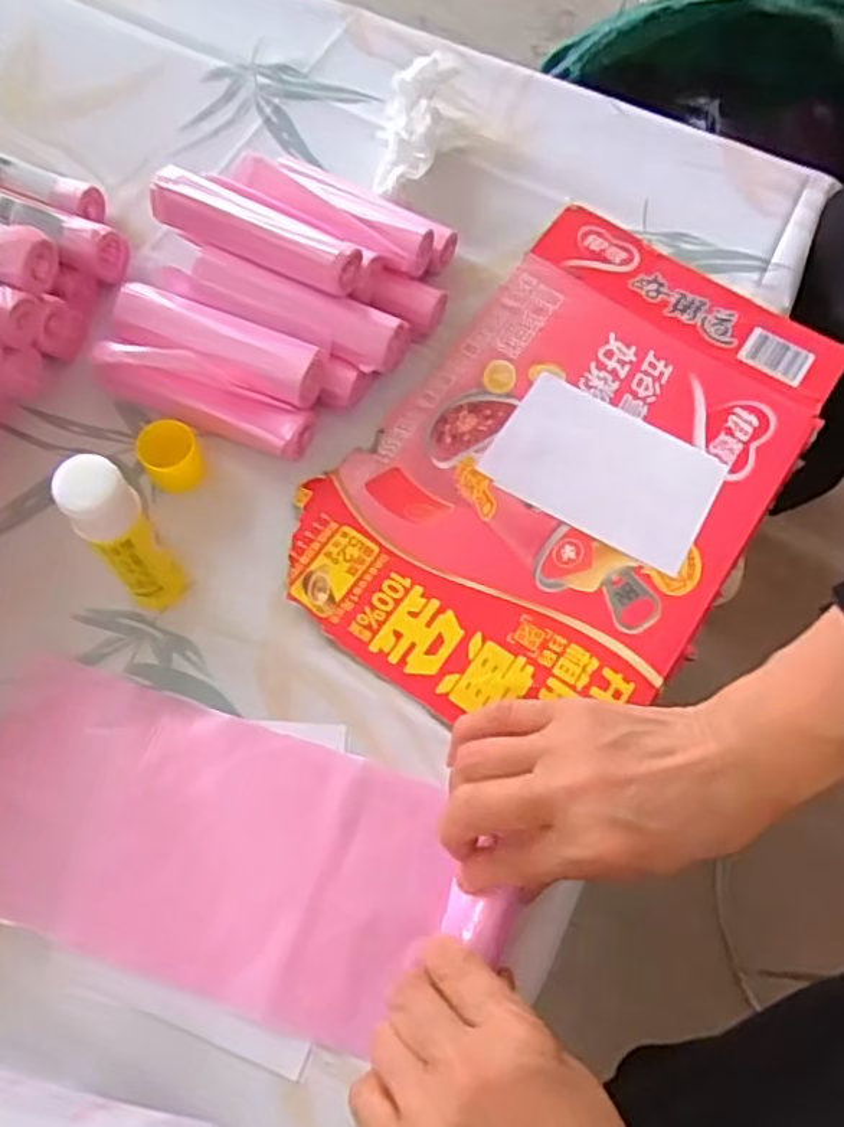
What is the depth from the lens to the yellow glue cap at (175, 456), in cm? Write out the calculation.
Opposite edges: (170, 418), (170, 493)
Real size parallel to the image plane ≈ 4.0 cm
Size in pixels = 493 - 418 = 75 px
Focal length ≈ 830 px
Distance from the camera = focal length · real size / size in pixels = 830 · 4.0 / 75 = 44.3 cm
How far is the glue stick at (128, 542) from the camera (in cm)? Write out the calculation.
Opposite edges: (63, 461), (177, 603)
Real size parallel to the image plane ≈ 8.3 cm
Size in pixels = √((177 - 63)² + (603 - 461)²) = 182 px
Distance from the camera = focal length · real size / size in pixels = 830 · 8.3 / 182 = 37.9 cm
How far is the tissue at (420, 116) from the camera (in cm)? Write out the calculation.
Opposite edges: (417, 57), (395, 195)
Real size parallel to the image plane ≈ 9.0 cm
Size in pixels = √((417 - 395)² + (195 - 57)²) = 140 px
Distance from the camera = focal length · real size / size in pixels = 830 · 9.0 / 140 = 53.4 cm
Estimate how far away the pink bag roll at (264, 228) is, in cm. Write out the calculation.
Opposite edges: (150, 187), (355, 282)
Real size parallel to the image plane ≈ 12.3 cm
Size in pixels = √((355 - 150)² + (282 - 187)²) = 226 px
Distance from the camera = focal length · real size / size in pixels = 830 · 12.3 / 226 = 45.2 cm
